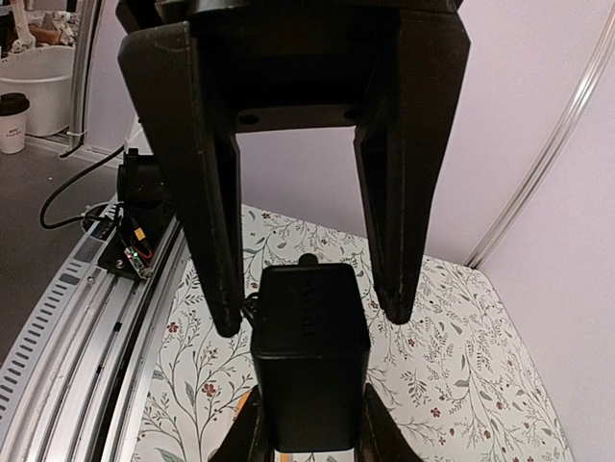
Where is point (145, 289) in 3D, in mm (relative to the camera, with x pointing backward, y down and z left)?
(-399, 81, 219)

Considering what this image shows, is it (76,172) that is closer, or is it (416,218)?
(416,218)

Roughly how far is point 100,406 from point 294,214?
54.5 cm

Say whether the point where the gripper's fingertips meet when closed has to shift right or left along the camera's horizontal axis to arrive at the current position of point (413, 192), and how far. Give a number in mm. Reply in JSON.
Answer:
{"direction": "right", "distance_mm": 23}

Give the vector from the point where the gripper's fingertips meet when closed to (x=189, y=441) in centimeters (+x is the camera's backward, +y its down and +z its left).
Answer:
(-17.6, 16.2, 12.2)

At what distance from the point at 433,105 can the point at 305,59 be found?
0.150 ft

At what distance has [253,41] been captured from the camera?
0.075 metres

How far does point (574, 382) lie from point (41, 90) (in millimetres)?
1222

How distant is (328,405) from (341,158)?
611 mm

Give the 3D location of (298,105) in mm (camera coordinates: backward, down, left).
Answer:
(-110, -43, 4)

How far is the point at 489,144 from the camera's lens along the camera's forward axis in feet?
2.089

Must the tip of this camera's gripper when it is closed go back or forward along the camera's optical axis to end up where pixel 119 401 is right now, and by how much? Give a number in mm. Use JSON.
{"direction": "forward", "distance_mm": 179}

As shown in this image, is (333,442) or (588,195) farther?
(588,195)

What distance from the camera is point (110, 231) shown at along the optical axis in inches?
17.53

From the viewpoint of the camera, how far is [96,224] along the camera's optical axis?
0.444m

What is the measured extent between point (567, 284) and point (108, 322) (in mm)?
805

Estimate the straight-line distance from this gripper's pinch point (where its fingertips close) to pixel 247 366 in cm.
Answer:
30.8

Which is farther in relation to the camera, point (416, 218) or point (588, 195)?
point (588, 195)

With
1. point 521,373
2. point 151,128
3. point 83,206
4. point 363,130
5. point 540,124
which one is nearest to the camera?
point 151,128

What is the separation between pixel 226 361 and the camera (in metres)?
0.364

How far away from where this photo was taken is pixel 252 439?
0.063 m

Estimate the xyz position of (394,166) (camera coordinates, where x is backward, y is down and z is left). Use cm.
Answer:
(-7.5, -1.5, -2.0)

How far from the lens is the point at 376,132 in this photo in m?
0.104

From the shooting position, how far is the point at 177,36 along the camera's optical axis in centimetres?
6.0

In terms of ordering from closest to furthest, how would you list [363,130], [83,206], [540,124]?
[363,130], [83,206], [540,124]

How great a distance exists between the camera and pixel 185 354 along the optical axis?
34.9cm

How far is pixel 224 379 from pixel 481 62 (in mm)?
693
